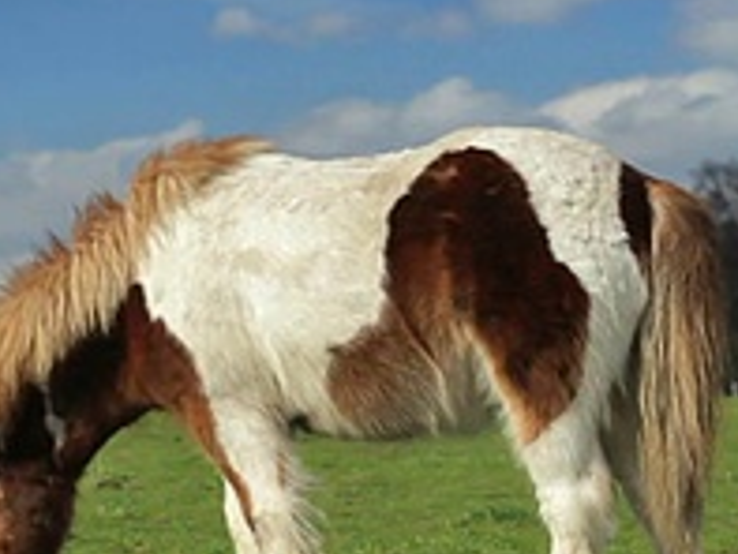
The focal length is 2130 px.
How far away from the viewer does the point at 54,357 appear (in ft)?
40.3

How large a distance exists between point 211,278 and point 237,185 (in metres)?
0.62

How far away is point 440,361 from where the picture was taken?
11.4 m

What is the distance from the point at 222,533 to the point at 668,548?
1133 cm

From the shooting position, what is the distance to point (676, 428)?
38.1ft

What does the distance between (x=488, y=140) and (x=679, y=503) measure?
7.17 feet

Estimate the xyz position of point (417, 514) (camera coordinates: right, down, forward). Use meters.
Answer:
(0.53, 2.69, 24.40)

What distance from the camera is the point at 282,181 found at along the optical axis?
39.4 feet

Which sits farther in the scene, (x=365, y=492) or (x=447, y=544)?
(x=365, y=492)

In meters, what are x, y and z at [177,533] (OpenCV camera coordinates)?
(-2.04, 2.74, 22.74)

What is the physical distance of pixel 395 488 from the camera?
91.8 feet

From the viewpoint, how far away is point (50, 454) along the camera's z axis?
12.5 m

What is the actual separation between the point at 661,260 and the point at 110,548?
35.3 ft

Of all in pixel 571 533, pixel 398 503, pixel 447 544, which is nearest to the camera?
pixel 571 533

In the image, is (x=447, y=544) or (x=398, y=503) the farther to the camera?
(x=398, y=503)

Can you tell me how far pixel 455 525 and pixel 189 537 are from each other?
9.29 feet

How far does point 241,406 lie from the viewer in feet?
38.6

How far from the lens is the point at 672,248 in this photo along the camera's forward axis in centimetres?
1157

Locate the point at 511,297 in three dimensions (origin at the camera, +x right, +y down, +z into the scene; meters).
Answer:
(0.72, 0.10, 11.14)

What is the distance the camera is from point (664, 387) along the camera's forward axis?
38.0 feet

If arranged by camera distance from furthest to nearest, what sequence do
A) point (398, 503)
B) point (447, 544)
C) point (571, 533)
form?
1. point (398, 503)
2. point (447, 544)
3. point (571, 533)

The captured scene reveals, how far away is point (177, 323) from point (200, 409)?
1.63 ft

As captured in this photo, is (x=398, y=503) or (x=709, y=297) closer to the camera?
(x=709, y=297)
